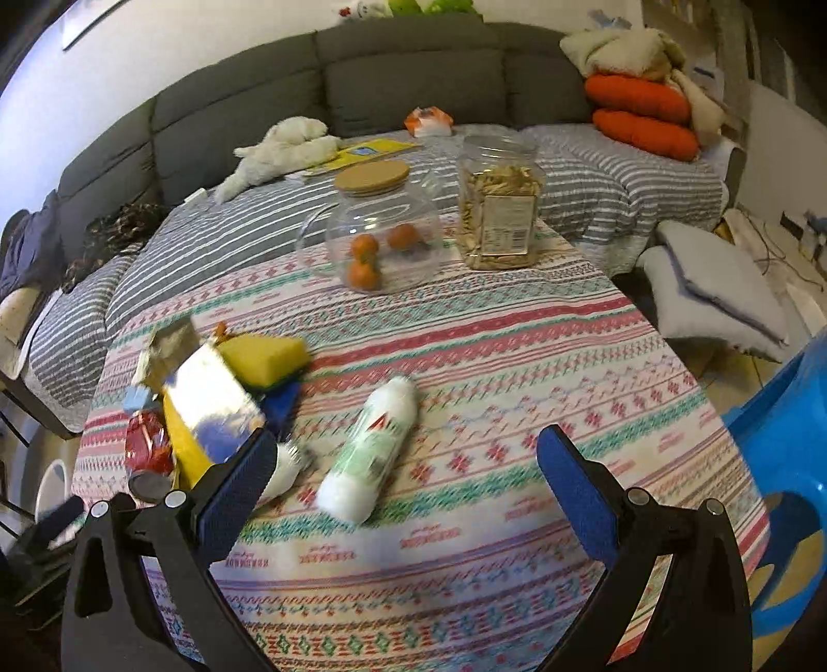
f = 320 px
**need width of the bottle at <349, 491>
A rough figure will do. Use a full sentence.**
The estimated width of the bottle at <349, 491> is 34mm.

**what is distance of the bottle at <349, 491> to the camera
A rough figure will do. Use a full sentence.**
Along the camera's viewing axis, the bottle at <349, 491> is 178mm out.

